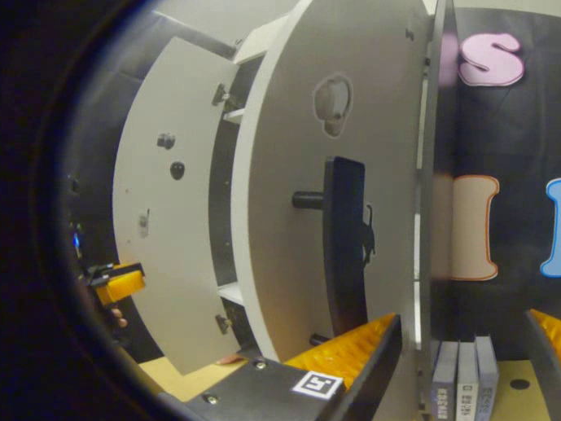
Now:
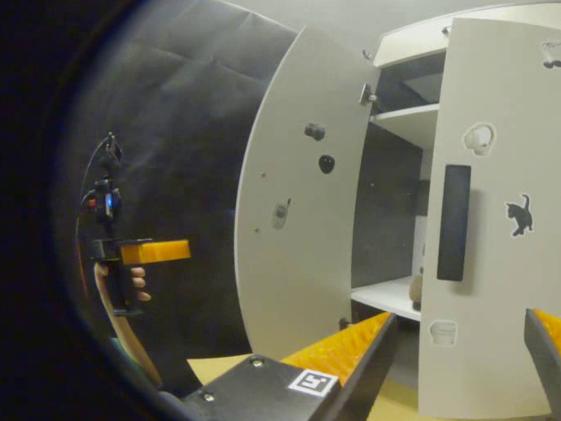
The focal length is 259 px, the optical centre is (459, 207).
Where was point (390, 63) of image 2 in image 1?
[248, 58]
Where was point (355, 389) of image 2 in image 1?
on the gripper
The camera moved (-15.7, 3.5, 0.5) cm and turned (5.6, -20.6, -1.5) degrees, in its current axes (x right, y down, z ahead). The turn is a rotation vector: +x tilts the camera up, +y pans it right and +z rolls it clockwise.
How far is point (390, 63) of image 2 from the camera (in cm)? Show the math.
Same point in image 1: (248, 58)
Lens distortion: too large to triangulate
Estimated depth: about 52.1 cm
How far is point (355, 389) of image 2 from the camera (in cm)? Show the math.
Same point in image 1: it moves with the camera, so can't triangulate
Estimated depth: about 6.7 cm
